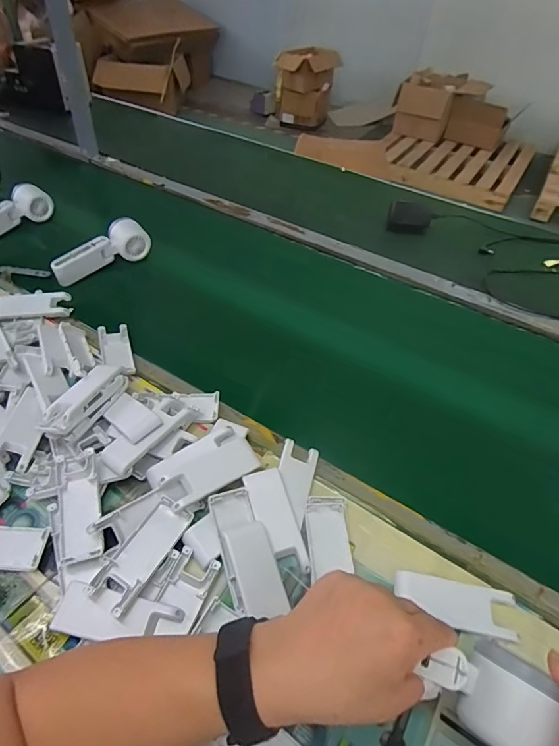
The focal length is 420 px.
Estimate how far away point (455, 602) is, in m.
0.373
